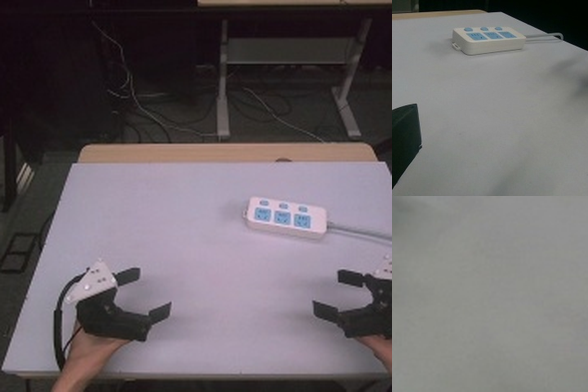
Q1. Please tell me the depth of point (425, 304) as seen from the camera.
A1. 280 millimetres.

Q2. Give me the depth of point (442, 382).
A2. 226 millimetres.

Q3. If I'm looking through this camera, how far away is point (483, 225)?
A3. 325 millimetres.

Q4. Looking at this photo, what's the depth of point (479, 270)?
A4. 285 millimetres.

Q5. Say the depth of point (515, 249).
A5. 286 millimetres.

